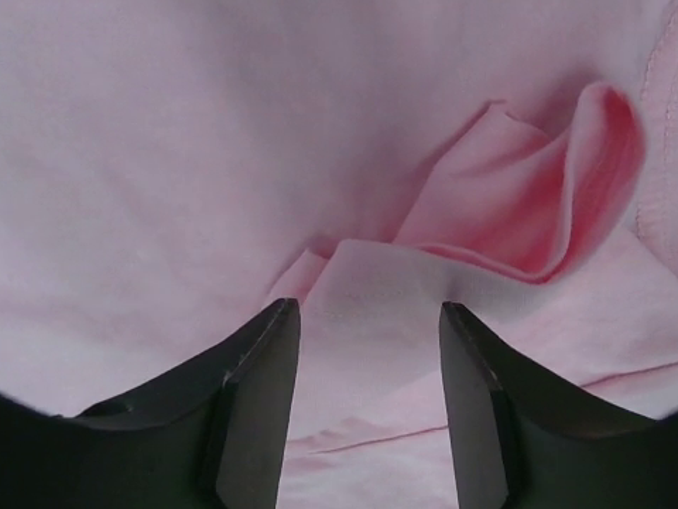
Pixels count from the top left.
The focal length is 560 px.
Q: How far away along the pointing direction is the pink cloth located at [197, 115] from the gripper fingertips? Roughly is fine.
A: around 6 centimetres
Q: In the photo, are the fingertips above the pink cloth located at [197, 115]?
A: no
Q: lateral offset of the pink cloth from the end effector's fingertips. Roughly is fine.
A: left by 5 centimetres
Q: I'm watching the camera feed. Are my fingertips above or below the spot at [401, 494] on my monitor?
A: above
